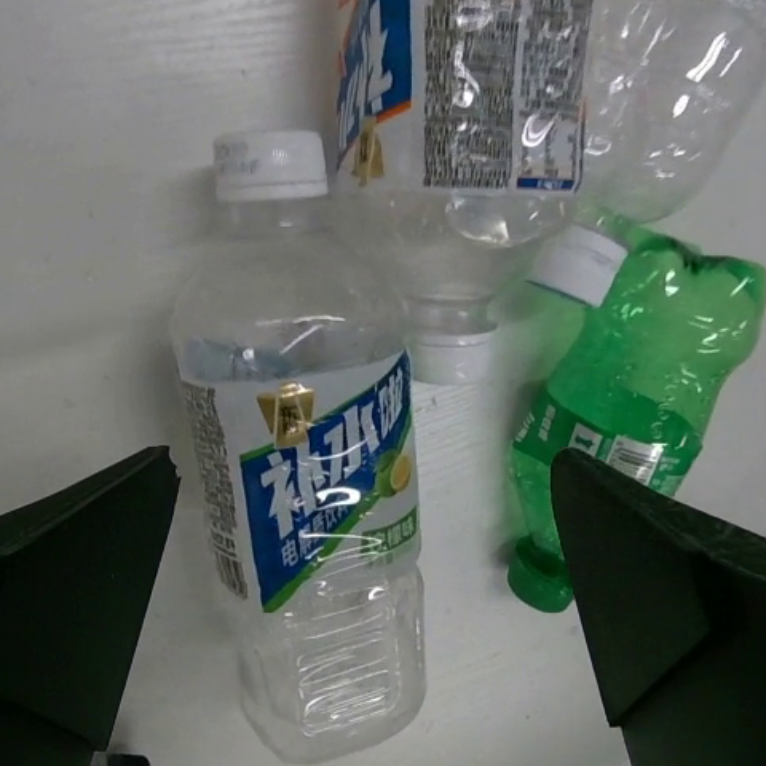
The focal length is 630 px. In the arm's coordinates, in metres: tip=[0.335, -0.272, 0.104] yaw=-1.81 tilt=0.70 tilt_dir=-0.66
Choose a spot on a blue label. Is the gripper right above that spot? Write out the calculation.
Blue label: at (308, 490)
Where the gripper would land: (339, 434)
Error right in the image: about -0.010 m
Error up in the image: about -0.016 m
Image right, in the arm's axes = (cos(yaw), sin(yaw)) = (cos(-1.81), sin(-1.81)) = (-0.237, -0.972)
Image up, in the arm's axes = (-sin(yaw), cos(yaw)) = (0.972, -0.237)
Move = error right * image right + error up * image up = -0.010 * (-0.237, -0.972) + (-0.016) * (0.972, -0.237) = (-0.013, 0.014) m
Target = tip + move = (0.335, -0.272) + (-0.013, 0.014) = (0.322, -0.258) m
Length of the move = sqrt((-0.013)^2 + 0.014^2) = 0.019 m
Lined up (within 0.02 m)? 0.019 < 0.02, so yes
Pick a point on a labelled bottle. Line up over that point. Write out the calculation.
Labelled bottle: at (461, 102)
Where the gripper would land: (339, 434)
Error right in the image: about 0.032 m
Error up in the image: about 0.083 m
Image right, in the arm's axes = (cos(yaw), sin(yaw)) = (cos(-1.81), sin(-1.81)) = (-0.237, -0.972)
Image up, in the arm's axes = (-sin(yaw), cos(yaw)) = (0.972, -0.237)
Move = error right * image right + error up * image up = 0.032 * (-0.237, -0.972) + 0.083 * (0.972, -0.237) = (0.073, -0.051) m
Target = tip + move = (0.335, -0.272) + (0.073, -0.051) = (0.408, -0.323) m
Length of the move = sqrt(0.073^2 + (-0.051)^2) = 0.089 m
Lined up to begin with (within 0.02 m)? 0.089 >= 0.02, so no
